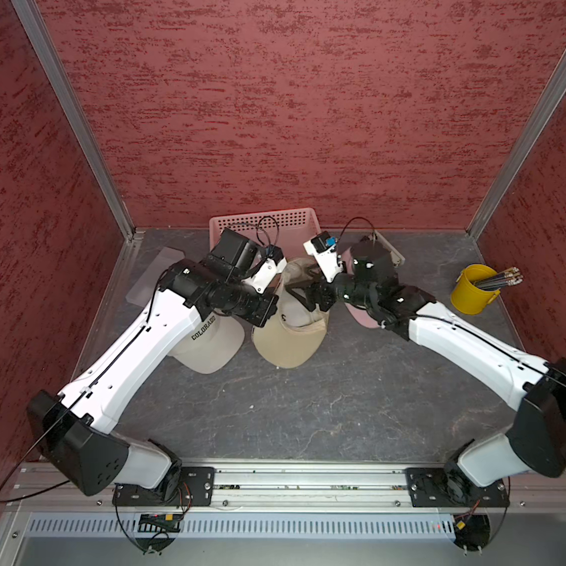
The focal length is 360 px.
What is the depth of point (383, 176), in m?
1.106
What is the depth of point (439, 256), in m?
1.175
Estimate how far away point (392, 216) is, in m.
1.233
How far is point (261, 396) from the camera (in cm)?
88.2
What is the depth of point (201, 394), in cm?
88.1
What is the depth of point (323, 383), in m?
0.903
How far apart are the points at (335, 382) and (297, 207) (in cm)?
56.2
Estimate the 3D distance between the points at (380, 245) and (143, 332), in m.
0.402
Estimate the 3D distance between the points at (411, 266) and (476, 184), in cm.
32.4
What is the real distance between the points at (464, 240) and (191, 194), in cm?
92.1
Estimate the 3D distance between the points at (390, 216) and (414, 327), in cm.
73.3
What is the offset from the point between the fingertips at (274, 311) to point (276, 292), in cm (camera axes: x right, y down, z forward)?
0.5, -3.9, -1.4
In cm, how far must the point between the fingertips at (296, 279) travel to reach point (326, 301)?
10.7
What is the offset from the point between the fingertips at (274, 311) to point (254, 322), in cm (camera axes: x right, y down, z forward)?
-3.4, 0.6, -10.2
